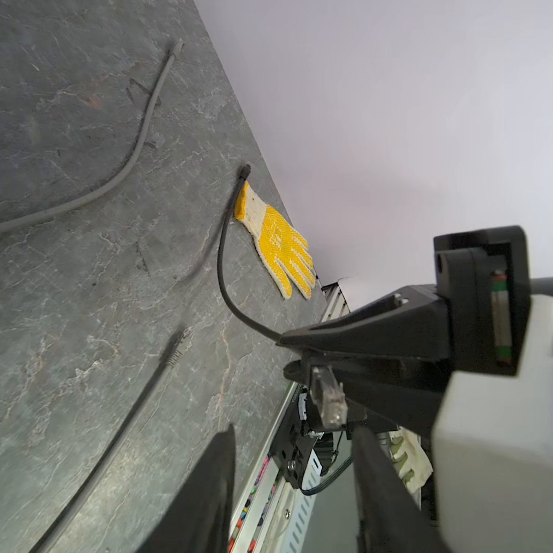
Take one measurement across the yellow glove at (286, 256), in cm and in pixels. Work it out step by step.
Real size: about 22.4 cm
Edges: (244, 184), (310, 295)
Apparent size = sqrt((310 - 244)^2 + (295 - 184)^2) = 129 px
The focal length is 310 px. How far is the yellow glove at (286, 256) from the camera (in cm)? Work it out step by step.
Depth = focal length * real size / apparent size = 310 * 22.4 / 129 = 53.8 cm
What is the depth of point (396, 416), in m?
0.130
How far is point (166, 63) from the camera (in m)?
0.418
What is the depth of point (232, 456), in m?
0.081
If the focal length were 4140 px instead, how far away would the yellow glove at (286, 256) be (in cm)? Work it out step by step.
Depth = focal length * real size / apparent size = 4140 * 22.4 / 129 = 718.9 cm
